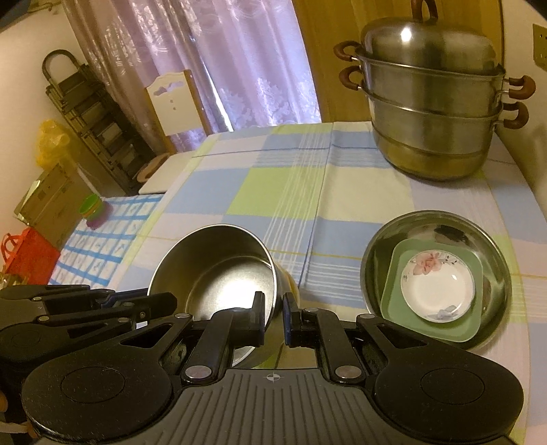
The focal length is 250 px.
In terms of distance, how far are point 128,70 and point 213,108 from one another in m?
0.825

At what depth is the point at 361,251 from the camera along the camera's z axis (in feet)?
1.187

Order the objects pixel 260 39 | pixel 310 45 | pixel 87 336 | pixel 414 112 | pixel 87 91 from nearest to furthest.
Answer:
1. pixel 87 336
2. pixel 414 112
3. pixel 310 45
4. pixel 260 39
5. pixel 87 91

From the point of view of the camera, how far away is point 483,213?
32.8 cm

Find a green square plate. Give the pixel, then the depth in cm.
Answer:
(444, 329), 24.5 cm

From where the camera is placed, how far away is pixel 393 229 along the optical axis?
330 mm

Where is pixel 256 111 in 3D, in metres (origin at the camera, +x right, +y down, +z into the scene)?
(-0.103, -0.828, 1.549)

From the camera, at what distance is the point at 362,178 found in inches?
18.13

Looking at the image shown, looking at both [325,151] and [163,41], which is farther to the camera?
[163,41]

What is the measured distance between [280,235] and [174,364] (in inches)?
14.26

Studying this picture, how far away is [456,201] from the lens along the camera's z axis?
362 mm

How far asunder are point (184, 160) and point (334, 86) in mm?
1173

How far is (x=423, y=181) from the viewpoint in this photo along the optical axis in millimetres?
412

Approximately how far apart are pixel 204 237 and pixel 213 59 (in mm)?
1609

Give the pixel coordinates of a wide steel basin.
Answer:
[496, 274]

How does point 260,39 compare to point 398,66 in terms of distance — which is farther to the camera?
point 260,39

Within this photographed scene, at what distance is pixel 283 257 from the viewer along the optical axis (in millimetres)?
395

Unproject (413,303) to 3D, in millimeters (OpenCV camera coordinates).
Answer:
(175, 83, 274)

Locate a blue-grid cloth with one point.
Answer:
[103,240]

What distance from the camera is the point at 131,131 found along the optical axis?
1.960 meters

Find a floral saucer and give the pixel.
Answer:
(438, 291)
